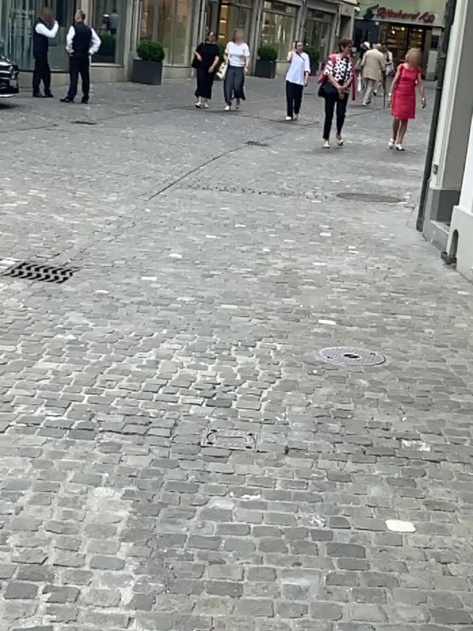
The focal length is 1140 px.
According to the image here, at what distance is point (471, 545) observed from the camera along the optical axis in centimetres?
329

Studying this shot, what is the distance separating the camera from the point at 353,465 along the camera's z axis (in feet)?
12.8

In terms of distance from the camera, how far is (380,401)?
4.62 meters

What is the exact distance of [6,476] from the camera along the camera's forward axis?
359cm

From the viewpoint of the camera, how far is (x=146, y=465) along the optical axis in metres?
3.77
